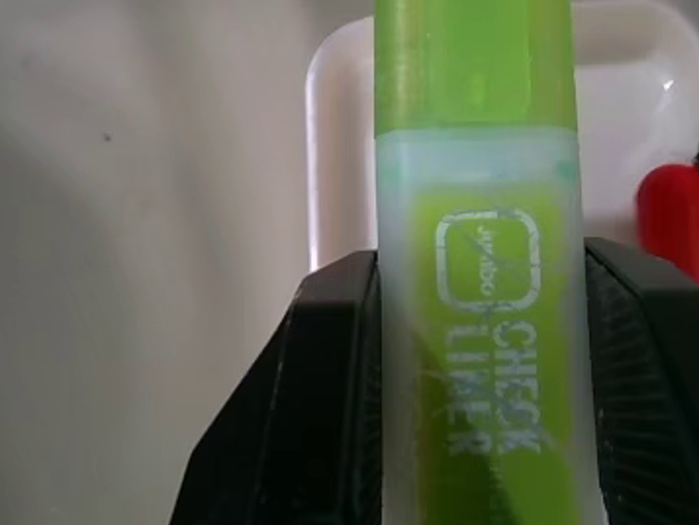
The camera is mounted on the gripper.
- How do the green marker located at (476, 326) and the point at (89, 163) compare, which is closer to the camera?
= green marker located at (476, 326)
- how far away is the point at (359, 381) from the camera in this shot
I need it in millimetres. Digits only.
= 70
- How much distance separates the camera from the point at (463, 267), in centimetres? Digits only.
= 8.6
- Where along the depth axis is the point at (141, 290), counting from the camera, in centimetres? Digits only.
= 19.7
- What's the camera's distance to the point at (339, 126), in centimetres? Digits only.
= 20.2
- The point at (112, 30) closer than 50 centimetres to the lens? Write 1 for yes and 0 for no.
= 1
